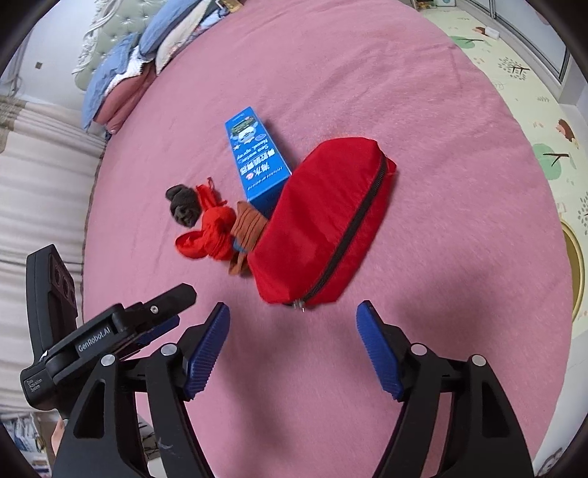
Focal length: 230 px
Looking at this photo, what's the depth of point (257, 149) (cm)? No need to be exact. 23cm
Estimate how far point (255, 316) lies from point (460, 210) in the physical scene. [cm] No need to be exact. 26cm
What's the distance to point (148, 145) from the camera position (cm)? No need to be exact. 58cm
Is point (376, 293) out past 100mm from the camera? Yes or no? Yes
